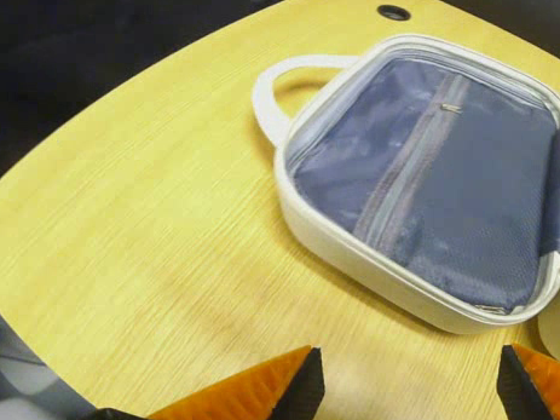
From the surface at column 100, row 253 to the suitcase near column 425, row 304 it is 8.5 inches.
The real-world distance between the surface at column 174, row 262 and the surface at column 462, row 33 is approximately 20.7 inches.
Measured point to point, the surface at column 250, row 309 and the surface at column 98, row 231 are 5.0 inches apart.
